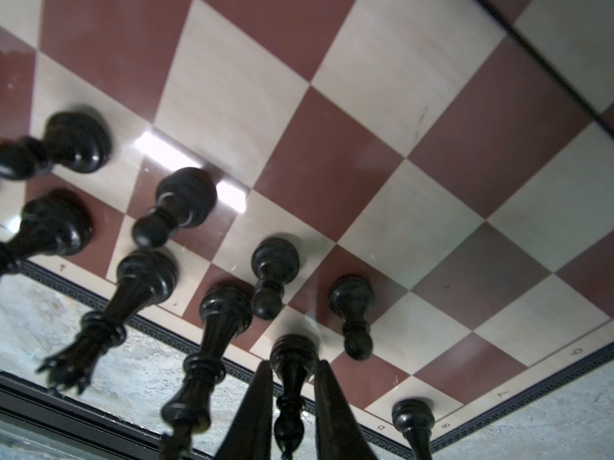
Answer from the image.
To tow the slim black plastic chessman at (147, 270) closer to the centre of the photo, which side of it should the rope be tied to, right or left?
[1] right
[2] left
[1]
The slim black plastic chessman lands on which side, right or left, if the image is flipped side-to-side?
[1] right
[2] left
[1]
